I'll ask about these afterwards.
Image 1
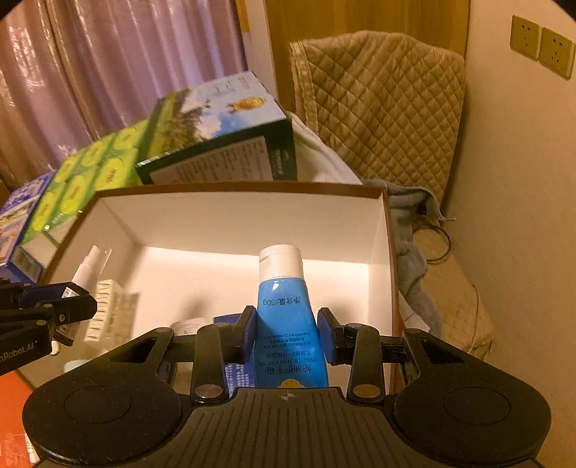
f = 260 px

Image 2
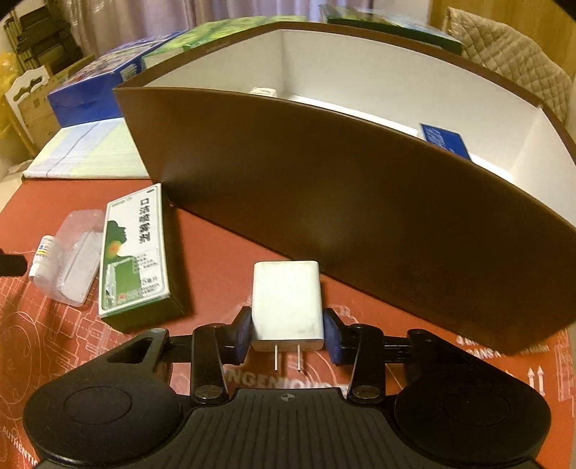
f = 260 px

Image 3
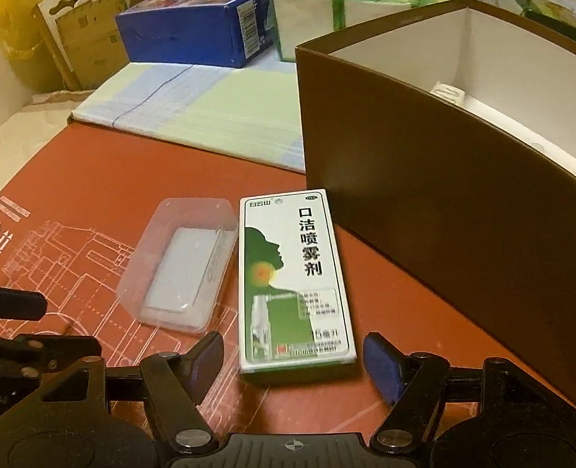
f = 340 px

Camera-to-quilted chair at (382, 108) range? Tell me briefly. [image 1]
The camera is 481 mm from the quilted chair at (382, 108).

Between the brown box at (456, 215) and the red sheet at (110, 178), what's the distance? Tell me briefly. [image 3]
295 mm

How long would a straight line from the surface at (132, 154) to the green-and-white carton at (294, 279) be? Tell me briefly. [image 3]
approx 239 mm

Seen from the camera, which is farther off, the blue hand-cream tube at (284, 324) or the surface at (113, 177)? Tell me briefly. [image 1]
The surface at (113, 177) is the more distant one.

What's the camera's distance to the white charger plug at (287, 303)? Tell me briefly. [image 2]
I'd estimate 134 mm.

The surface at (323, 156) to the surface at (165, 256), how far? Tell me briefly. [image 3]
The distance is about 126 mm.

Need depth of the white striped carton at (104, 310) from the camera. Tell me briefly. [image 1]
Roughly 257 mm.

